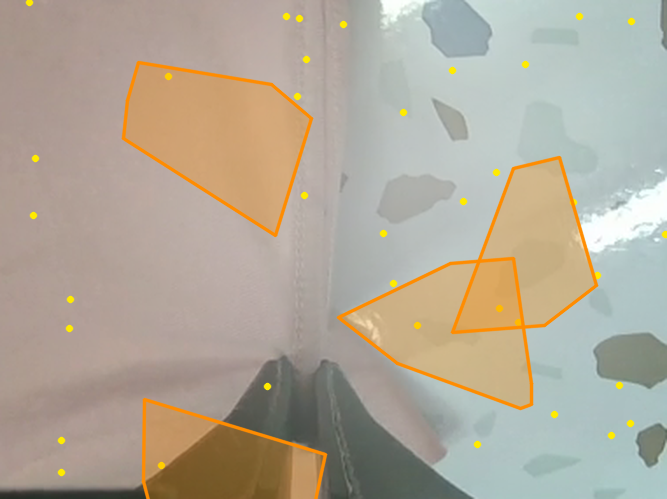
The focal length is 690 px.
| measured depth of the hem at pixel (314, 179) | 16.6 centimeters |
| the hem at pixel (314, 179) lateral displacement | right: 0.2 centimeters |
